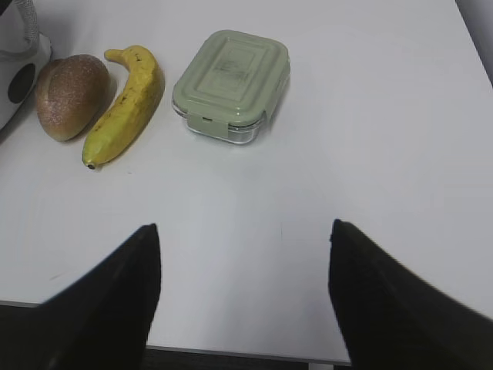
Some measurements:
Query: If the gripper's fingertips can travel only 18 cm, is the lunch box at (231, 85) out of reach?
A: No
B: Yes
Result: B: Yes
Query: Relative to the lunch box at (231, 85), tell me if the banana is right or left in the image.
A: right
B: left
Result: B: left
Query: Which way in the frame, right or left, does the bread need to be nudged to align with the gripper?
A: left
B: right
Result: B: right
